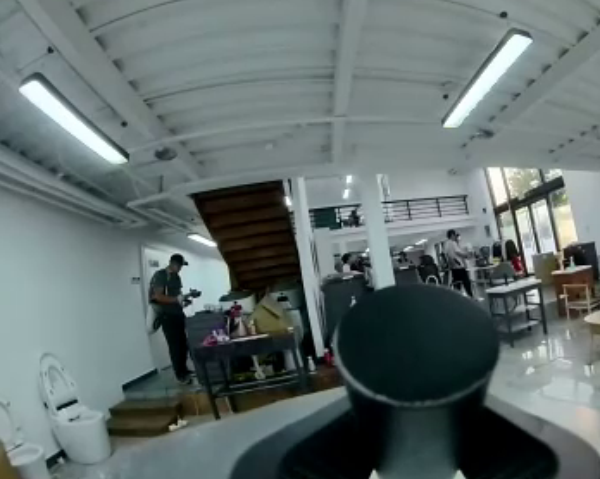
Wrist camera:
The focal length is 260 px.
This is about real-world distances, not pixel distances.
A straight line from the spot at pixel <283, 314> to the spot at pixel <233, 181> would be 1.70 m long.
The estimated distance from the spot at pixel <564, 283> to the spot at pixel <526, 109> is 2.87 m.
The spot at pixel <456, 95> appears at a camera distance of 2.08 m.
Seen from the camera, the spot at pixel <509, 45> lies at a depth of 1.08 m.
Looking through the camera, the spot at pixel <259, 279> is about 4.92 m away.
Taking depth into account, the spot at pixel <509, 45> and the spot at pixel <456, 95> are 1.03 m apart.
The spot at pixel <233, 181> lies at roughly 3.37 m from the camera.
From the viewpoint of this photo, the spot at pixel <283, 314> is 3.06 m away.
